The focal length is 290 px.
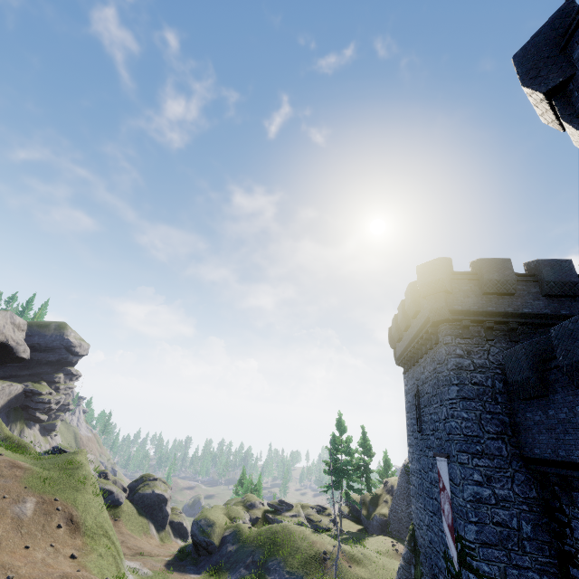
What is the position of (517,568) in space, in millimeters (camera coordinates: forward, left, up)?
(10016, -7872, -9656)

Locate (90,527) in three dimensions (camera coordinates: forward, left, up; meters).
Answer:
(16.58, 11.37, -13.65)

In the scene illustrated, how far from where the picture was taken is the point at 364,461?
4138cm

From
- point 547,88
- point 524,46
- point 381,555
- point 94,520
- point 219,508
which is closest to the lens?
point 547,88

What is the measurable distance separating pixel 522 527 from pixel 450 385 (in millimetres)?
5121

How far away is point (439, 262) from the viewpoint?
1455 cm

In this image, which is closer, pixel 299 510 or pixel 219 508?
pixel 219 508

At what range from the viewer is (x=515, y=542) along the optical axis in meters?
10.3

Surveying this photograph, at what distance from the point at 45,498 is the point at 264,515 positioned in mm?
24283

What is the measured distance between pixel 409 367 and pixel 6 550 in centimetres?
2257

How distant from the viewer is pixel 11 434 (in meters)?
32.2

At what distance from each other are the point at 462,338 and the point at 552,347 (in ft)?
11.2

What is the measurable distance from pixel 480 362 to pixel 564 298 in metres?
4.96

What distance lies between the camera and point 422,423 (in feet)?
55.3

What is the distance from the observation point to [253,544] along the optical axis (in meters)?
22.4

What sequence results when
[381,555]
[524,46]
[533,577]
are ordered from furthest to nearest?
[381,555] → [533,577] → [524,46]

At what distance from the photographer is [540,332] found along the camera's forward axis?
13.2 metres

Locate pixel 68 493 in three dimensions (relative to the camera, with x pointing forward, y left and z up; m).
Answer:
(17.73, 13.55, -12.50)

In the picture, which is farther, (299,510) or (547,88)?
(299,510)

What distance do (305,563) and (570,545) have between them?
1626 cm

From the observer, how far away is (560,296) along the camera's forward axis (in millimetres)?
13297

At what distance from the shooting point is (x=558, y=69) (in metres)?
5.99

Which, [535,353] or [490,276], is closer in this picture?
[535,353]
